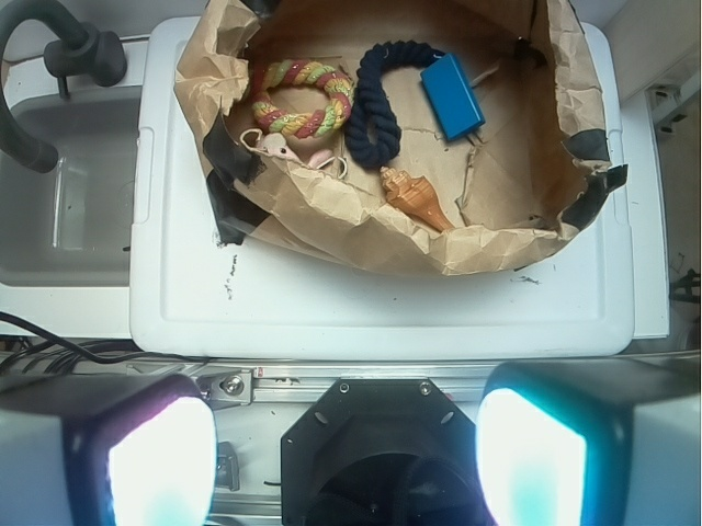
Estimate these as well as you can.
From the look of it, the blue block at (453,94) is 28.0 cm from the camera.
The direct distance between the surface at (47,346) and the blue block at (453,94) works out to 40.5 cm.
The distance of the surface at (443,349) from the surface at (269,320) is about 13.8 cm.
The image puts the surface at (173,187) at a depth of 29.2 cm.
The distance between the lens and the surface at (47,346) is 30.1 cm.
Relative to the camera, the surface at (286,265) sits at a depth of 28.5 cm.
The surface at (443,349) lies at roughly 28.0 cm from the camera.
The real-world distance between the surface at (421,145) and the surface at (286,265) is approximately 14.7 cm.
